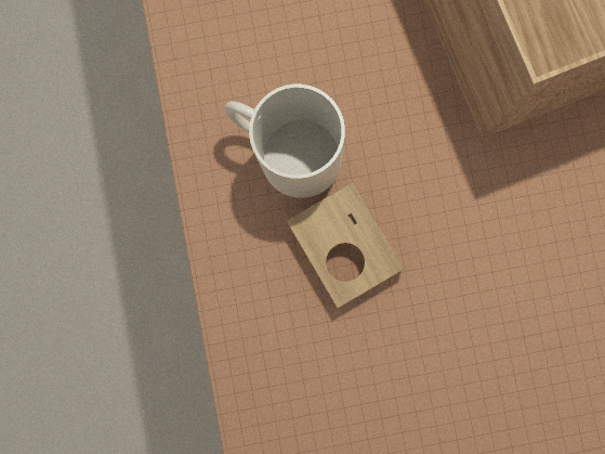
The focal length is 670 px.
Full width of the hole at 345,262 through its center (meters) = 0.04
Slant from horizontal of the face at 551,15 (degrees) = 0
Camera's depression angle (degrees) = 83
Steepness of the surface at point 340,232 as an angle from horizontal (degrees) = 0
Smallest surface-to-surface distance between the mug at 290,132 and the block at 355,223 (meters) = 0.01
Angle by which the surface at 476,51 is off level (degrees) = 90
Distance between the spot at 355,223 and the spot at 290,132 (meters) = 0.12
